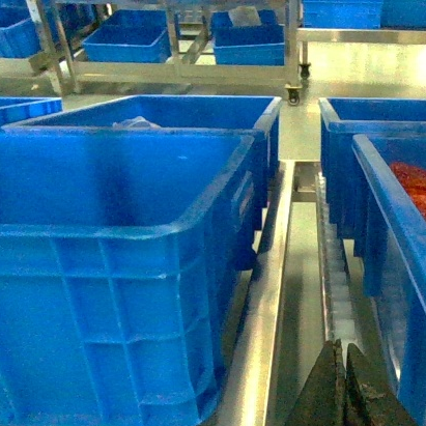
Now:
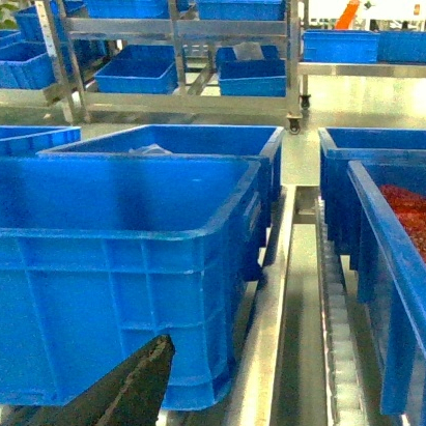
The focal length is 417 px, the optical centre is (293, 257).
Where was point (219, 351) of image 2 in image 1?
[204, 363]
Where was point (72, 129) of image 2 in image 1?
[52, 100]
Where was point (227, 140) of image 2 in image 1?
[220, 112]
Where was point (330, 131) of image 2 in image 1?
[331, 101]
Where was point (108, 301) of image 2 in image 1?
[65, 310]
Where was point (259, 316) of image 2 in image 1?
[254, 313]
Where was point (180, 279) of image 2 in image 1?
[152, 284]
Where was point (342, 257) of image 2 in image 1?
[345, 241]
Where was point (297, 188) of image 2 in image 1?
[297, 163]
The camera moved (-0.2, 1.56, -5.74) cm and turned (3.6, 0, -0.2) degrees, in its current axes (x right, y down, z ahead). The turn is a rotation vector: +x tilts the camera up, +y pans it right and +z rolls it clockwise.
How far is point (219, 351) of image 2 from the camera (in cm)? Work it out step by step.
In image 1: (204, 363)
Lens distortion: small
Without the rotation = (204, 363) rotated by (-3.6, 0, 0.2) degrees = (202, 391)
Disparity in y = 391 - 351 = 40 px
Pixels from centre = 391 - 257 = 134 px
Depth = (focal length * move down - pixels from centre * move ahead) / disparity = (417 * 1.56 - 134 * (-5.74)) / 40 = (650.52 - (-769.16)) / 40 = 1419.68 / 40 = 35.5 cm
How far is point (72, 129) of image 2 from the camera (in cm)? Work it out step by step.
In image 1: (52, 100)
Lens distortion: small
Without the rotation = (52, 100) rotated by (-3.6, 0, 0.2) degrees = (58, 128)
Disparity in x = 58 - 72 = -14 px
Pixels from centre = 58 - 293 = -235 px
Depth = (focal length * move right - pixels from centre * move ahead) / disparity = (417 * (-0.2) - (-235) * (-5.74)) / (-14) = (-83.4 - 1348.9) / (-14) = -1432.3 / (-14) = 102.3 cm
